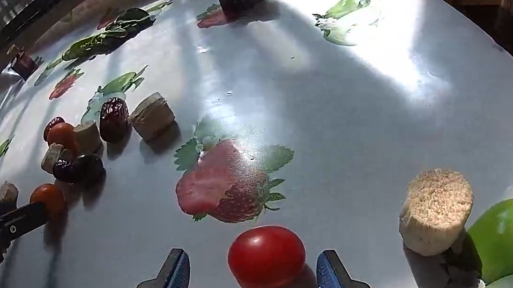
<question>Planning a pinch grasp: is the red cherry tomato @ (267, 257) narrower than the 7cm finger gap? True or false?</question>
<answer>True.</answer>
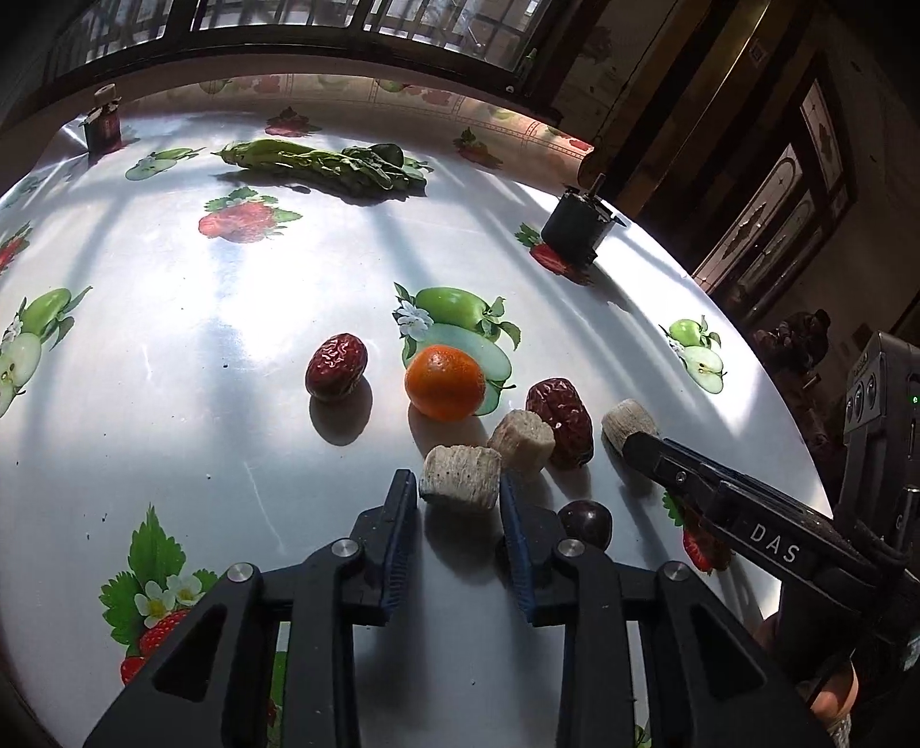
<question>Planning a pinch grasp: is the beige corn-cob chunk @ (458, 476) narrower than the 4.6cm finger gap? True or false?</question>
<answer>True.</answer>
